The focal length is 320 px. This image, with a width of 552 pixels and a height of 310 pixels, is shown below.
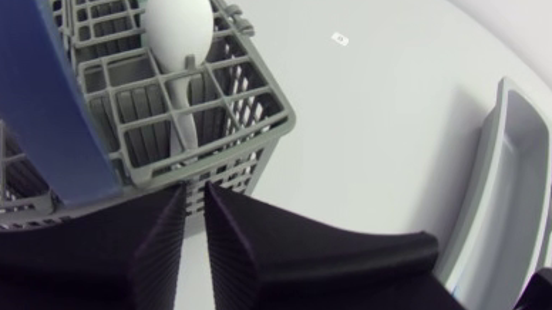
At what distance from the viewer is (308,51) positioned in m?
0.308

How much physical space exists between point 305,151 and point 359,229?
0.244ft

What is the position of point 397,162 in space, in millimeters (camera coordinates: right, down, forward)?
(106, 10, 268)

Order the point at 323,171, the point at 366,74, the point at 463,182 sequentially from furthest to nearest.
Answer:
the point at 366,74 > the point at 463,182 > the point at 323,171

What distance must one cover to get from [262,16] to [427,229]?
10.33 inches

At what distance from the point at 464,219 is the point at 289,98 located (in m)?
0.182

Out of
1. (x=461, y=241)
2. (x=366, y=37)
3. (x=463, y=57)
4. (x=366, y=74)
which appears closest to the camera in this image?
(x=461, y=241)

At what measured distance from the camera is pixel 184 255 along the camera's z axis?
0.648 feet

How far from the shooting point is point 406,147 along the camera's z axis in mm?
278

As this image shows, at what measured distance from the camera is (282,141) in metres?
0.254

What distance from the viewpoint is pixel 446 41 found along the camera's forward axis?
377 mm

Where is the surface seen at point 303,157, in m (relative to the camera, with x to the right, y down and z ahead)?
(0.022, 0.002, 0.252)

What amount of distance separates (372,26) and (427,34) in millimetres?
90

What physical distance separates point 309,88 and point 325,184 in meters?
0.090

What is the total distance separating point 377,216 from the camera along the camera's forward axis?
0.790 feet

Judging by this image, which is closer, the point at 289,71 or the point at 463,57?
the point at 289,71

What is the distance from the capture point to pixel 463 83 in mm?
344

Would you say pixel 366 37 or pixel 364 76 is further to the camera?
pixel 366 37

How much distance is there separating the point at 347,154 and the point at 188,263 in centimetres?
14.8

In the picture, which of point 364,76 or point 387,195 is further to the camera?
point 364,76

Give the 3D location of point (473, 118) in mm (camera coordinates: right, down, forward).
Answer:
(228, -30, 319)

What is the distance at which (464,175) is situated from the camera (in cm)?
27.9

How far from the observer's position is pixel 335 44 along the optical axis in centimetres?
32.1
